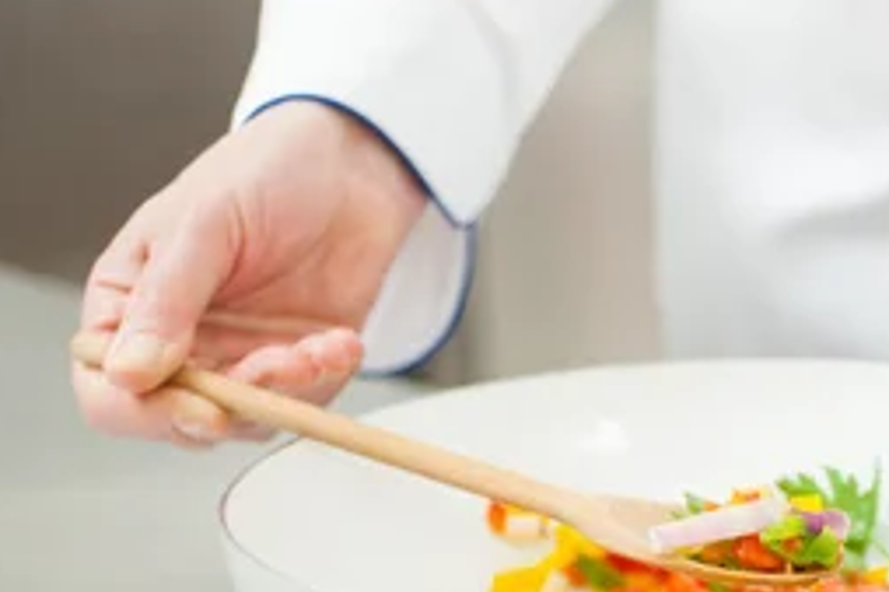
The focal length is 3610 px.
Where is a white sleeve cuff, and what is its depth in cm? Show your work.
Position in the image: (411, 274)
Edge pixels: (348, 106), (435, 355)
Span in pixels = √((435 - 348)² + (355 - 106)²) = 264 px
Actual span ≈ 10.7 cm
Distance from the camera = focal length · actual span / span in pixels = 3610 · 10.7 / 264 = 146.3 cm
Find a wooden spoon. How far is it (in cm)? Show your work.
Position in the image: (460, 474)
Edge pixels: (75, 341), (803, 586)
Span in pixels = √((803 - 75)² + (586 - 341)²) = 768 px
Actual span ≈ 24.3 cm
Distance from the camera = focal length · actual span / span in pixels = 3610 · 24.3 / 768 = 114.2 cm
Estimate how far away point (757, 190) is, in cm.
146.9
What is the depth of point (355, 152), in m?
1.355
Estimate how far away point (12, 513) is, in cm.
137.2
